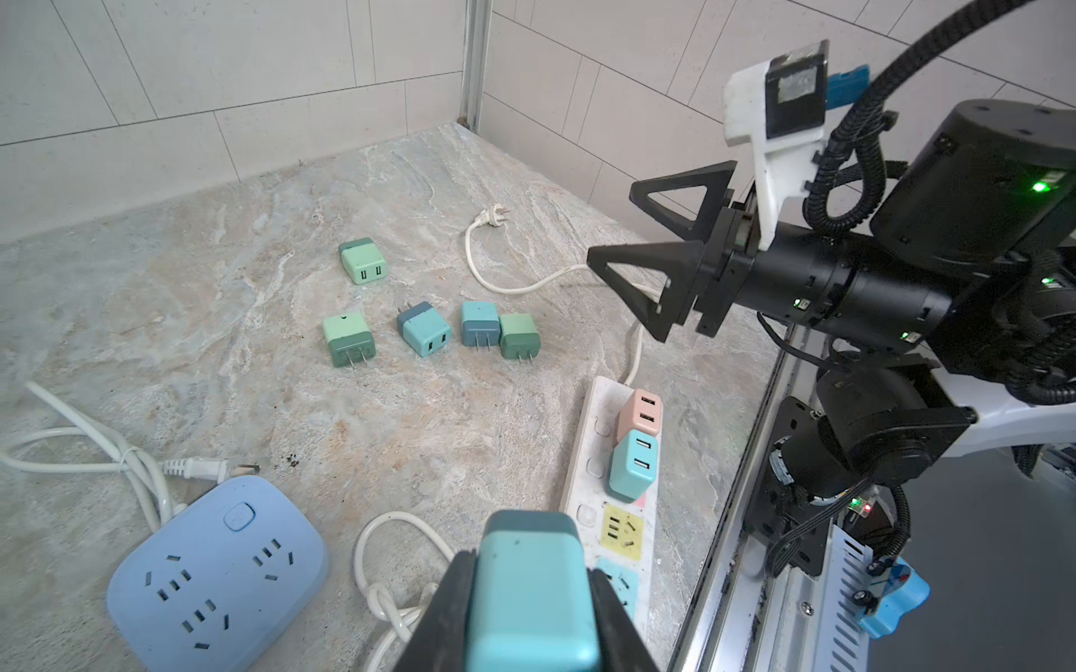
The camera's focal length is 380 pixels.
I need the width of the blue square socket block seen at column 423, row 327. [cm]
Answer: Around 5.2 centimetres, I'd say.
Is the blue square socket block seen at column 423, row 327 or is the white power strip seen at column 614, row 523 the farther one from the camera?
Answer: I'd go with the blue square socket block.
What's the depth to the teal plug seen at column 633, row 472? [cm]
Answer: Close to 29.2 centimetres.
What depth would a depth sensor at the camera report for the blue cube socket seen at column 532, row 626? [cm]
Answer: Around 6.9 centimetres.
